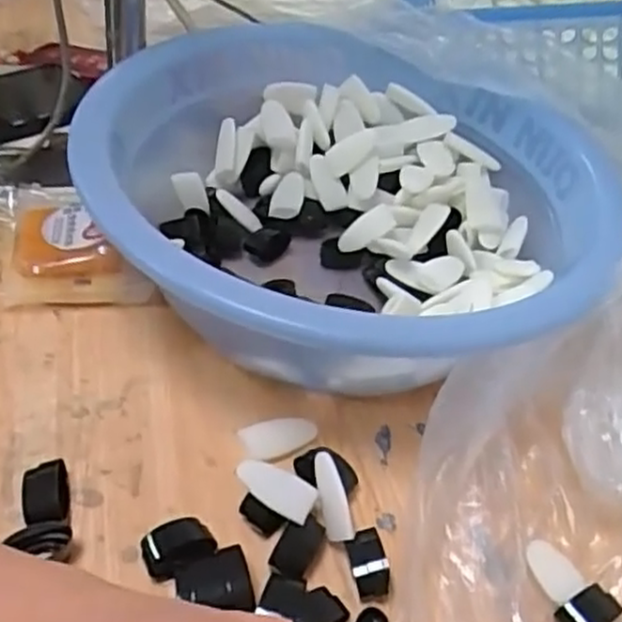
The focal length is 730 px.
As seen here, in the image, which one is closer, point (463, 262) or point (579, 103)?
point (463, 262)

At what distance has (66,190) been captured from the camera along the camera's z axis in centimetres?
53.8

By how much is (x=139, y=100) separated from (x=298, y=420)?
0.28m

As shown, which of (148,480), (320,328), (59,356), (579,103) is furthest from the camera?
(579,103)

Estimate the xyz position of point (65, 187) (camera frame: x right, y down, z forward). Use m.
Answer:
(-0.181, -0.091, 0.542)

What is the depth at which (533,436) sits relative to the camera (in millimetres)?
421

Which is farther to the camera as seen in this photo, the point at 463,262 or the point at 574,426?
the point at 463,262

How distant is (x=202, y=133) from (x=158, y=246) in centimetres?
28.9

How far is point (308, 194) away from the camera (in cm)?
57.3

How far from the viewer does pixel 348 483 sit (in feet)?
1.33

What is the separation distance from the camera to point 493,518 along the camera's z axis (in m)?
0.39

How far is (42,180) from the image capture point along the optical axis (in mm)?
545

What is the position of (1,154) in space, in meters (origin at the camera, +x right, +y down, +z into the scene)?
(-0.226, -0.115, 0.540)

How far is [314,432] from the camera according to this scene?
1.396 feet

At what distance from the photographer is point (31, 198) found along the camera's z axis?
0.53m

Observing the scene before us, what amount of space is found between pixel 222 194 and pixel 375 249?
0.12m

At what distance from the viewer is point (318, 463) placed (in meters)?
0.39

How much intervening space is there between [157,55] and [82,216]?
0.13m

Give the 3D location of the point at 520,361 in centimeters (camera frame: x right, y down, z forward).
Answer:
(12.0, 2.9, 41.9)

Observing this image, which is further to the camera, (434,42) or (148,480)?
(434,42)

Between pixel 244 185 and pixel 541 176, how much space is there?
0.23 m

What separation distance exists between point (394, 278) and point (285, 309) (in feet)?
0.56

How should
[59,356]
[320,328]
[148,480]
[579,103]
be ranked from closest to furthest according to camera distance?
[320,328] → [148,480] → [59,356] → [579,103]
